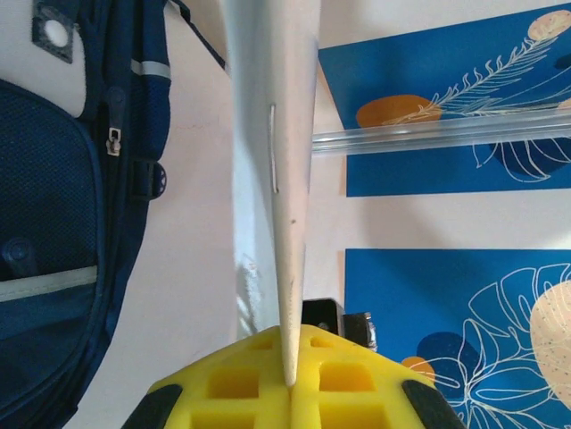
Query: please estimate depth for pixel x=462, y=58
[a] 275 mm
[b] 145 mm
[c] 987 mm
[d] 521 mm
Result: d
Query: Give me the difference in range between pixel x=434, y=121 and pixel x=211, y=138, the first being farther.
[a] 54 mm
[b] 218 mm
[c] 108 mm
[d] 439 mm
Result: b
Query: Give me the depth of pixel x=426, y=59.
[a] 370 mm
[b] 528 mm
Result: b
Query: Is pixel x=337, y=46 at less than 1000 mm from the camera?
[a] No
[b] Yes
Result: b
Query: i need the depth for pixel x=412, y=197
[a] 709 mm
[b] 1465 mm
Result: a
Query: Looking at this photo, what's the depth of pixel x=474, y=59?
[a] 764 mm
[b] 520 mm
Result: b
